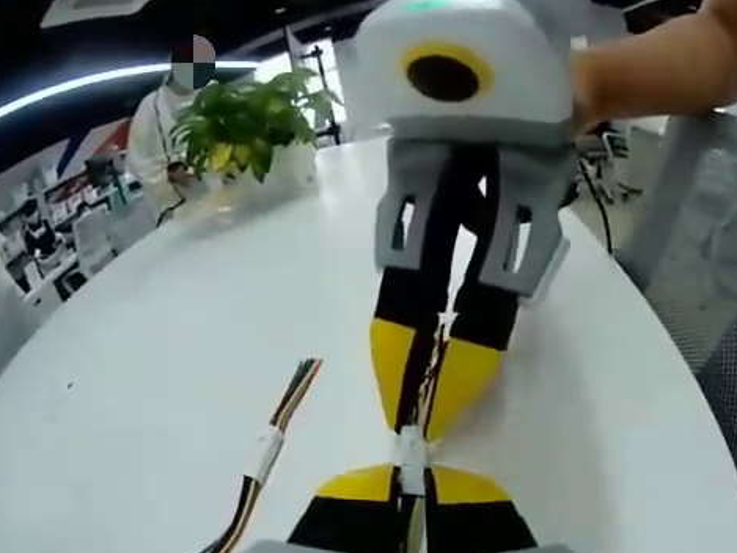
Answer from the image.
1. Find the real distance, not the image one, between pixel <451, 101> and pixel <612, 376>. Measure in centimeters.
16.8cm
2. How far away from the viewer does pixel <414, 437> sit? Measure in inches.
5.0in
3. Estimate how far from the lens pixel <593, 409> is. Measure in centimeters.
13.3cm
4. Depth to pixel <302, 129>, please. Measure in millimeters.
687mm
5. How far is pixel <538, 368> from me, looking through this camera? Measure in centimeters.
17.0cm
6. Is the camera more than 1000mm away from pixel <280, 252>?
No
